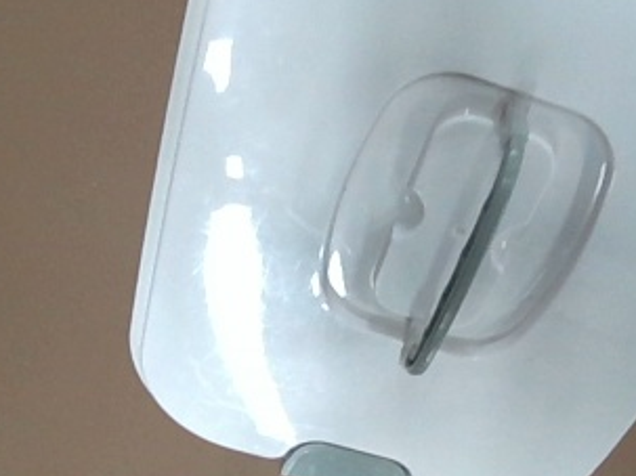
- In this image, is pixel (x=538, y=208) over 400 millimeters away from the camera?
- No
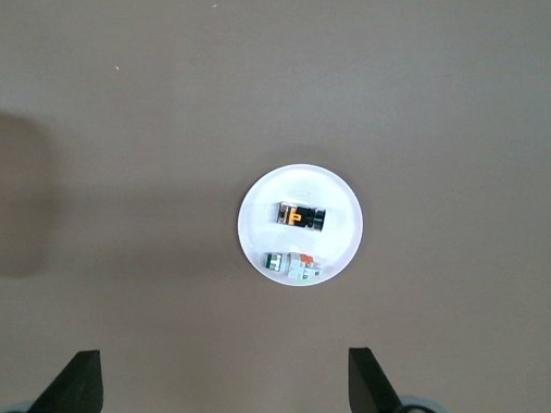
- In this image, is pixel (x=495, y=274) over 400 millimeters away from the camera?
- Yes
